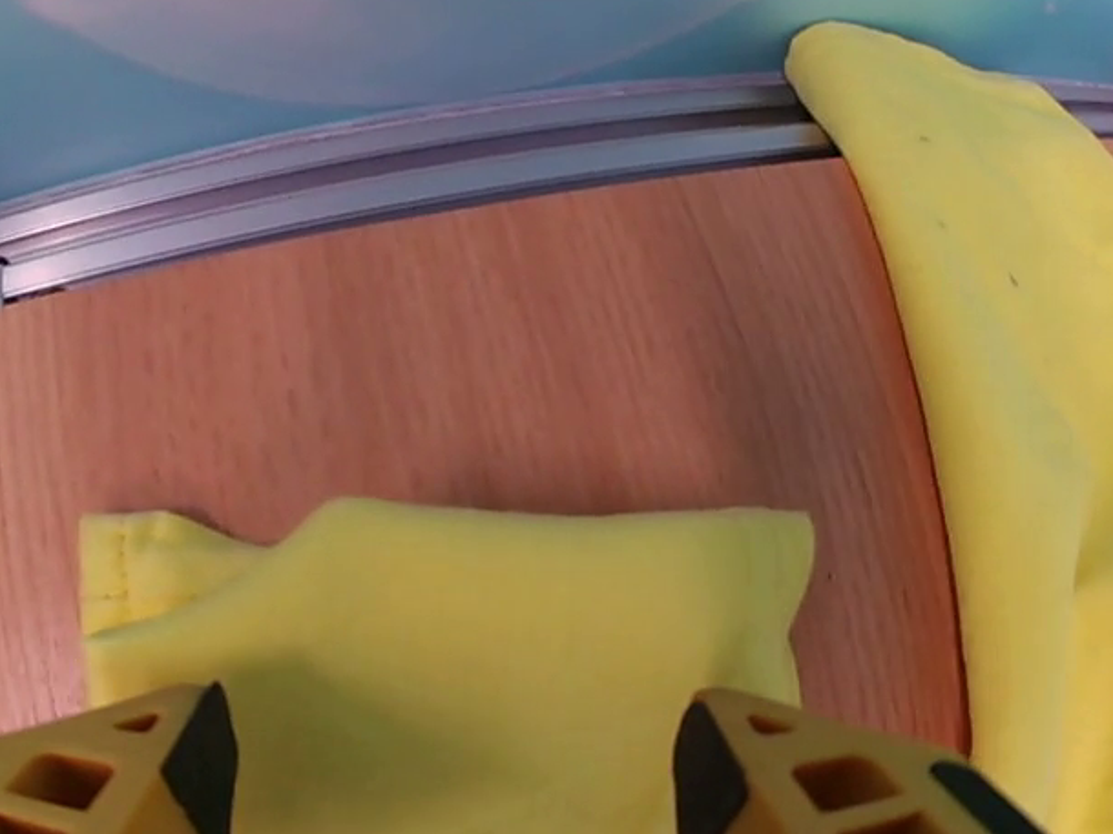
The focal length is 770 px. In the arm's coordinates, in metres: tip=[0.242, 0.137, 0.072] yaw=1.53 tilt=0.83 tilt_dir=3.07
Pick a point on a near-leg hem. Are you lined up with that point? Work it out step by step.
Near-leg hem: at (509, 603)
Going straight down, the gripper lands at: (470, 714)
Gap right in the picture ≈ 0.006 m
Gap up in the picture ≈ 0.018 m
Picture right, in the arm's axes = (cos(yaw), sin(yaw)) = (cos(1.53), sin(1.53)) = (0.041, 0.999)
Picture up, in the arm's axes = (-sin(yaw), cos(yaw)) = (-0.999, 0.041)
Move = gap right × picture right + gap up × picture up = 0.006 × (0.041, 0.999) + 0.018 × (-0.999, 0.041) = (-0.018, 0.007) m
New position = tip + move = (0.242, 0.137) + (-0.018, 0.007) = (0.224, 0.144) m
Length of the move = √((-0.018)² + 0.007²) = 0.019 m
Lined up (within 0.02 m)? 0.019 < 0.02, so yes
